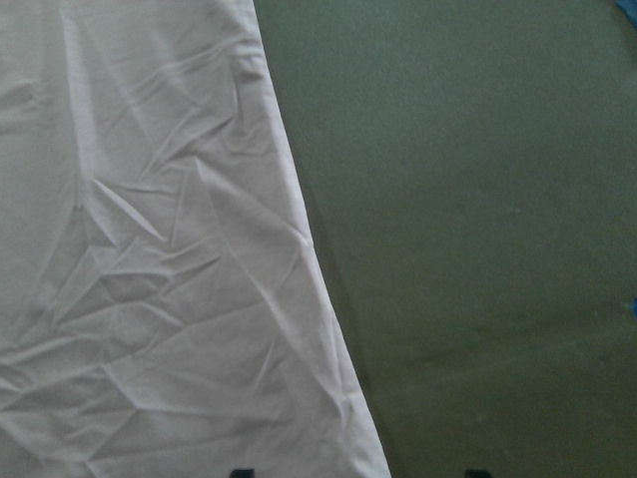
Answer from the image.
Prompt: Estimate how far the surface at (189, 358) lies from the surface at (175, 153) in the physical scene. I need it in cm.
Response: Close to 10.4 cm.

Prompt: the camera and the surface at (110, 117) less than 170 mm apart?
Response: no

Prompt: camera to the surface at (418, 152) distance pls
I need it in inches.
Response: About 8.6 in from the camera.

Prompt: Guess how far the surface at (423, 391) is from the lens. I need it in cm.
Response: Close to 19.3 cm.

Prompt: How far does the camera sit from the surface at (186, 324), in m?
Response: 0.215 m, roughly.

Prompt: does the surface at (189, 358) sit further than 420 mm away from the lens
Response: no

